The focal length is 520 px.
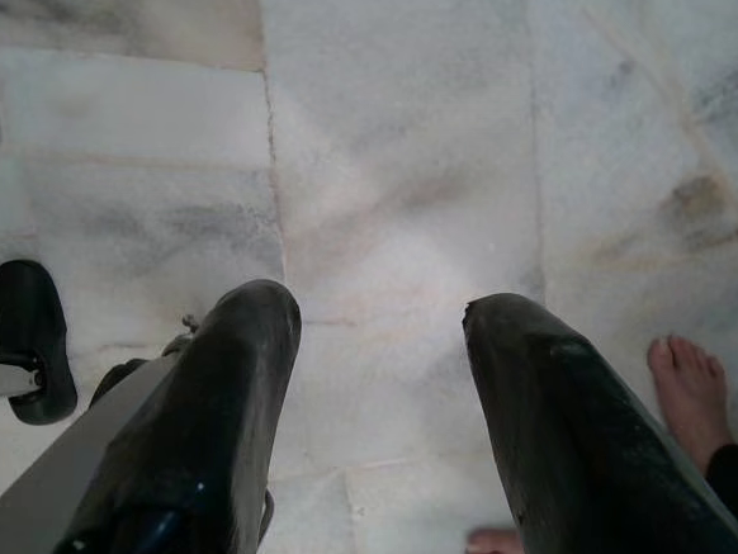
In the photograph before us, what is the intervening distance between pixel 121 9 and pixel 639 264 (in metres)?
0.72

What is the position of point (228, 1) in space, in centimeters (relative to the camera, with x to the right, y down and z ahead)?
(-16.9, -32.9, 60.8)

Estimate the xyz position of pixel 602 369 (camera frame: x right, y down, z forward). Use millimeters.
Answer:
(30, 12, 67)

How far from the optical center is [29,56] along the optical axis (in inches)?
23.52

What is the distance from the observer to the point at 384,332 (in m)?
0.66

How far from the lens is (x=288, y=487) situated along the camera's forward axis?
0.67 m

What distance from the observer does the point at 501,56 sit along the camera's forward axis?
0.64 m

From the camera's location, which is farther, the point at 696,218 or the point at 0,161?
the point at 696,218

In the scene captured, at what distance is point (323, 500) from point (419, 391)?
7.57 inches

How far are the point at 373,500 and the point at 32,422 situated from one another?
0.43m

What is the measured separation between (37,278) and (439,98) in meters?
0.54

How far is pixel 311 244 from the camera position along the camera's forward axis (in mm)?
641

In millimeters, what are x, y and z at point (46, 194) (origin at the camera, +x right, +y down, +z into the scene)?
(-393, -100, 611)

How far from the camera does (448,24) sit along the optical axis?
634 millimetres

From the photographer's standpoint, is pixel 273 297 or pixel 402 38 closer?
pixel 273 297

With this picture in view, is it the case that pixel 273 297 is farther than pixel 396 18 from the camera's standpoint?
No

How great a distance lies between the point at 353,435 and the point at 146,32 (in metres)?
0.56

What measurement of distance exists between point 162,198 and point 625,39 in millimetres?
615

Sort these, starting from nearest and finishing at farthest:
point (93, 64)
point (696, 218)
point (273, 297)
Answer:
point (273, 297), point (93, 64), point (696, 218)

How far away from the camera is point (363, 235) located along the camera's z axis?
646 mm

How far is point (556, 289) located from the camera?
67.8 cm

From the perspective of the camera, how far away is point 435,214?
65.3 cm

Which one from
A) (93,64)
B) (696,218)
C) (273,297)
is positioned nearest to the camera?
(273,297)
